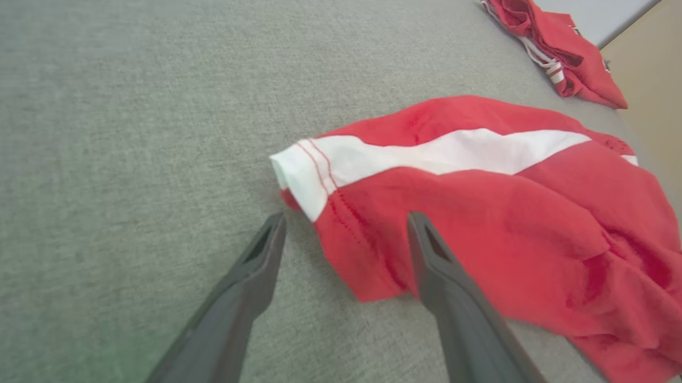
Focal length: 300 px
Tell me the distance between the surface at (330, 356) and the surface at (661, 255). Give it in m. It's about 0.174 m.
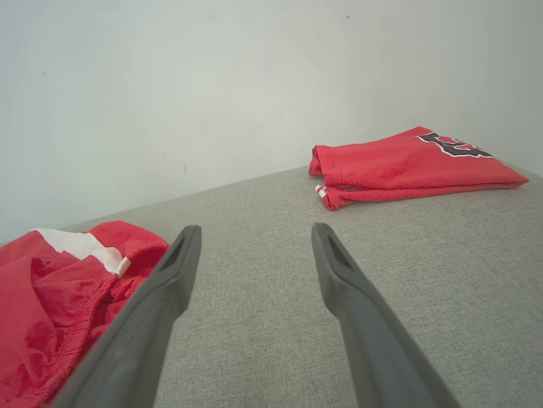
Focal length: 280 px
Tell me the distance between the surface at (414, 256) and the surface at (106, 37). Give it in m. It's about 0.607 m.
